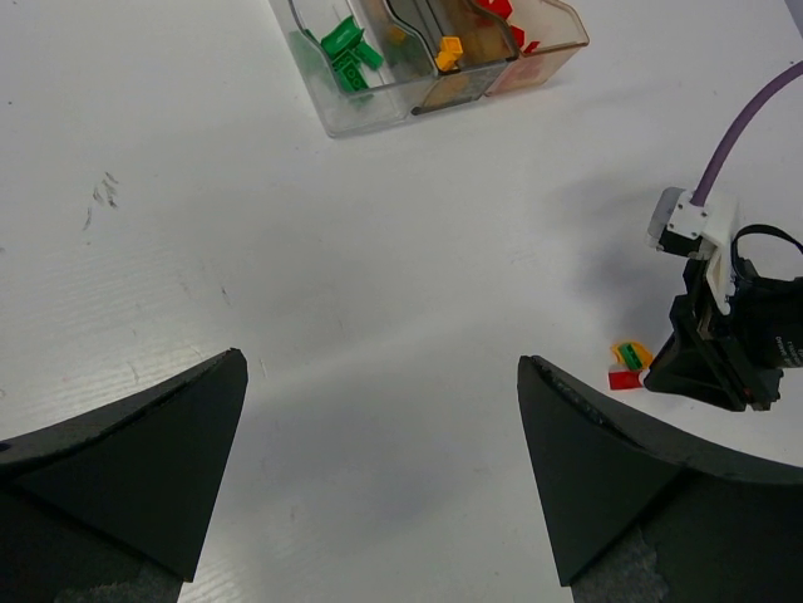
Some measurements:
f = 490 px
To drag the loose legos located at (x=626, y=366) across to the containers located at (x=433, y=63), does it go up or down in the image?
Up.

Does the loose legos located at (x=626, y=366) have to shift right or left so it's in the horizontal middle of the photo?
Left.

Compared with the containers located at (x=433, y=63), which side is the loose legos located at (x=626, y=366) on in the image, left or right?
Right.

